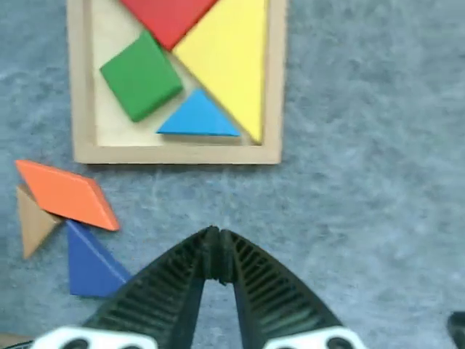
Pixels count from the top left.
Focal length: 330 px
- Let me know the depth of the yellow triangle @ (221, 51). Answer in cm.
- roughly 17.1 cm
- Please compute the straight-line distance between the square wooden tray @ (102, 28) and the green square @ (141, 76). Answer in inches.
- roughly 1.5 in
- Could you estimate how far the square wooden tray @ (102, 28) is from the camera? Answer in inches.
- roughly 7.3 in
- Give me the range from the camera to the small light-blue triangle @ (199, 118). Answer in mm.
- roughly 176 mm
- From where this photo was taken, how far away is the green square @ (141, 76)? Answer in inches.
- roughly 7.0 in
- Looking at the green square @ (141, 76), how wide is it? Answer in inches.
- roughly 1.4 in
